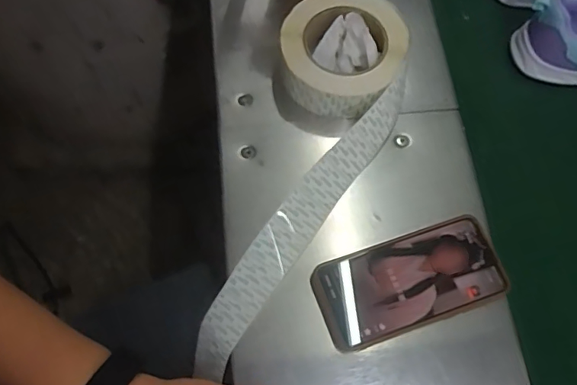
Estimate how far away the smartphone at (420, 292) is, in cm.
43.1
